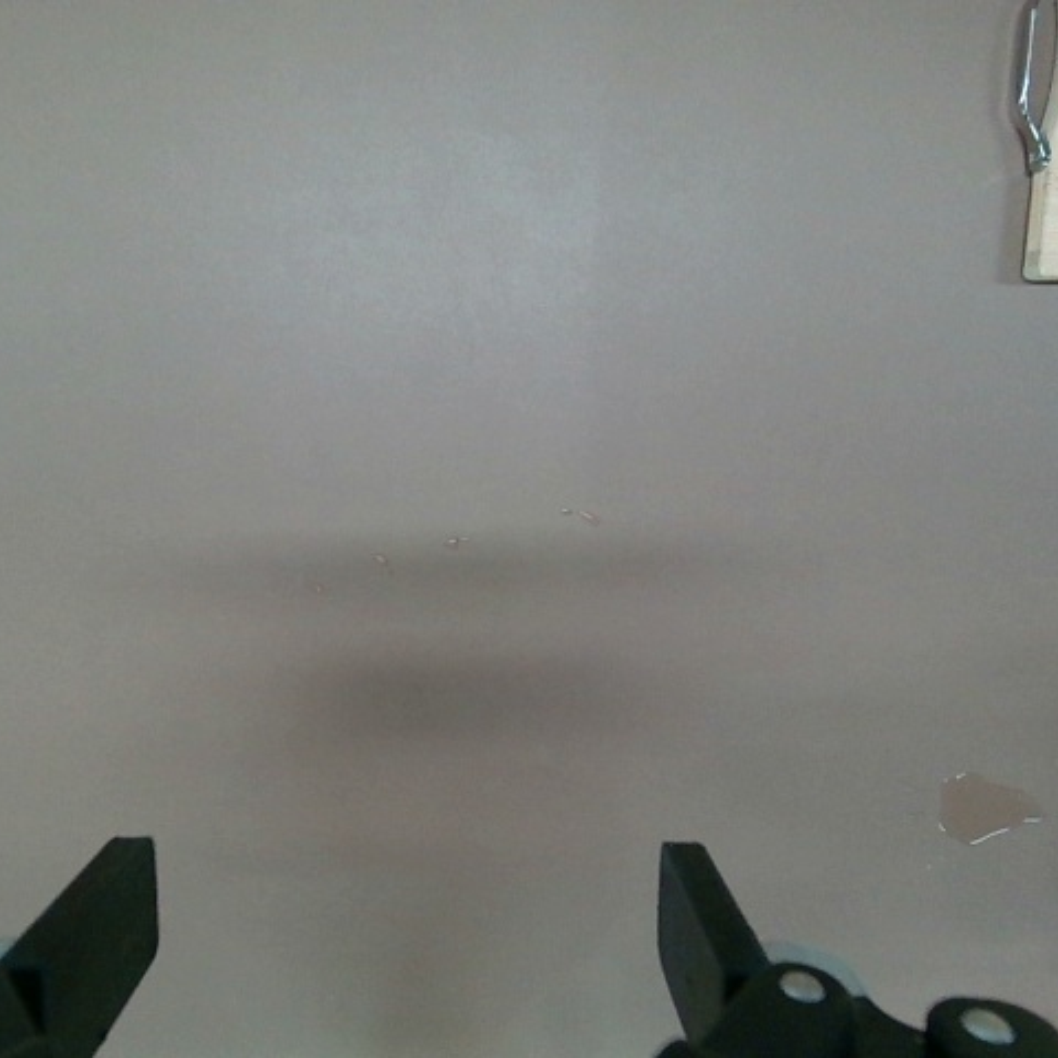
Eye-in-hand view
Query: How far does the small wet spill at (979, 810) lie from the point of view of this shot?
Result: The small wet spill at (979, 810) appears at a camera distance of 22.2 in.
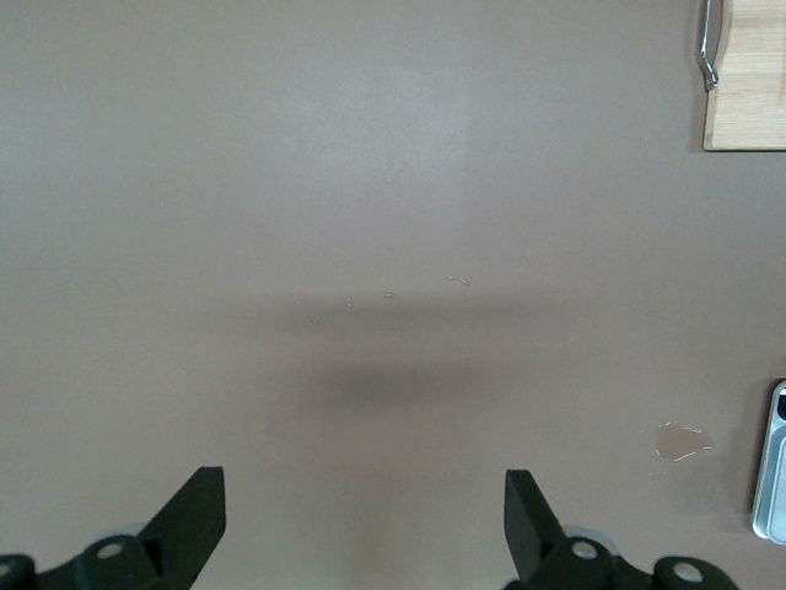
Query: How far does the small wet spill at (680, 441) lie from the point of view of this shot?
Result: The small wet spill at (680, 441) appears at a camera distance of 22.5 in.
